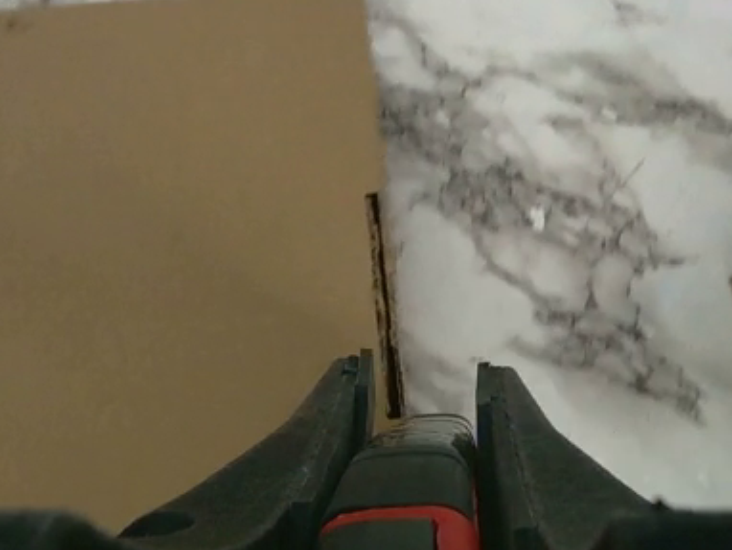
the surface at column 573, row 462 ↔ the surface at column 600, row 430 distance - 17 cm.
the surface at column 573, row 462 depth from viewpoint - 9 cm.
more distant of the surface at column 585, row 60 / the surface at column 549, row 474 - The surface at column 585, row 60.
